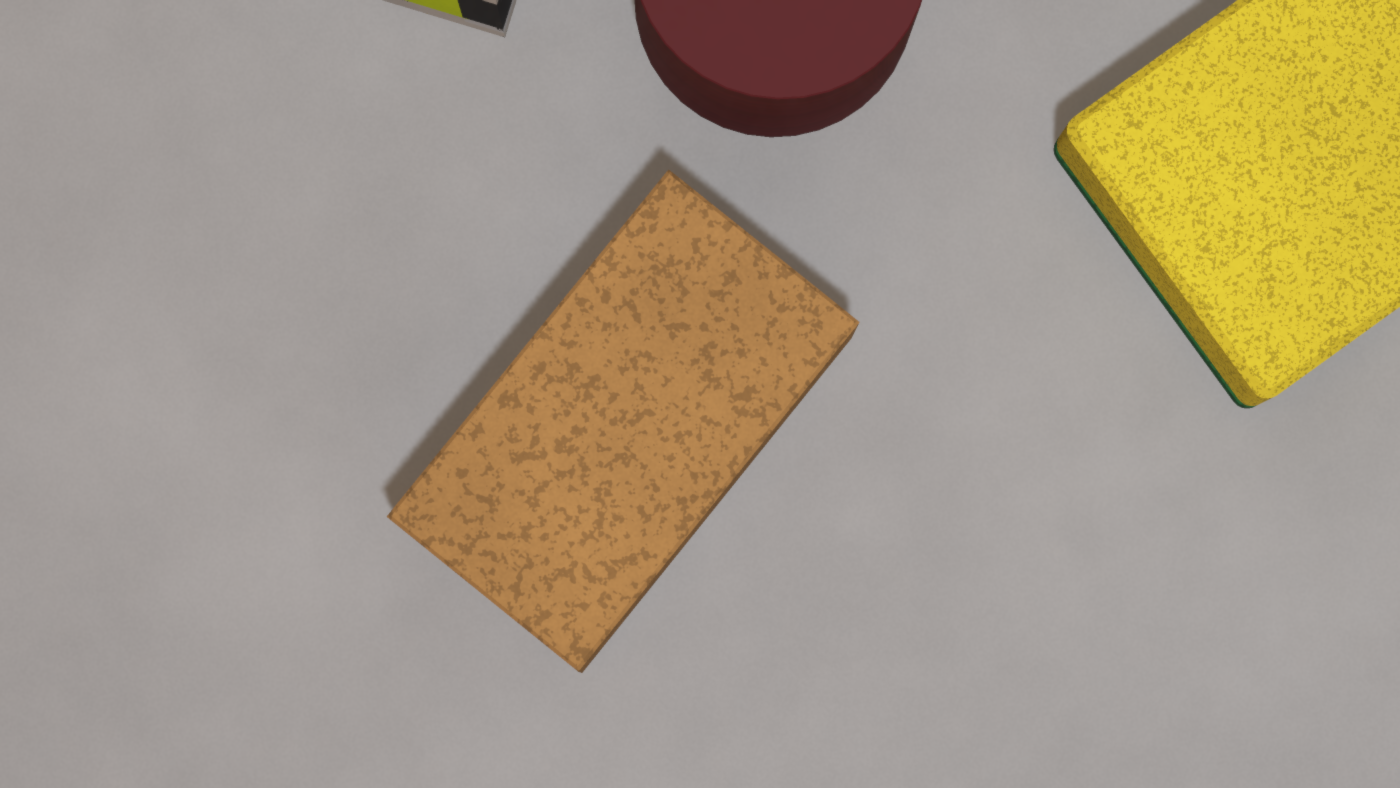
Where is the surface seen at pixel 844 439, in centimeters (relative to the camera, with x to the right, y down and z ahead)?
(3.1, 1.0, 80.9)

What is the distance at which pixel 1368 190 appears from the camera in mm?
784

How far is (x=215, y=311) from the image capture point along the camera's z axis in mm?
811

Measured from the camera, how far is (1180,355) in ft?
2.663

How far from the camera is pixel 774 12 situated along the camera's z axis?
764mm

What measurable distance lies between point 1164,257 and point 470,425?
0.490 feet

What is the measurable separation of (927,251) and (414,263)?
0.366 feet

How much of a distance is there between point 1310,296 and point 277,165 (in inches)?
8.82

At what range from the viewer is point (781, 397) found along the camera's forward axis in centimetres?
77.4

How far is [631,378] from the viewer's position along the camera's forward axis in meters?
0.774

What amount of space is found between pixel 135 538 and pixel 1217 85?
25.1 cm

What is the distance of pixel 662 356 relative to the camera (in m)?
0.774

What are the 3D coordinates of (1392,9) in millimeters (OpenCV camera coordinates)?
(146, -81, 787)

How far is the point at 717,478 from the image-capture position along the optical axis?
0.772 metres

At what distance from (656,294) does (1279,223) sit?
0.132m

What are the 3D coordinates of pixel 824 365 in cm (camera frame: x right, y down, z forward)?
(2.6, -0.6, 77.5)

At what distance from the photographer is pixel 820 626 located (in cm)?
80.6

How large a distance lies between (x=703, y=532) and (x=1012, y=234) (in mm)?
94
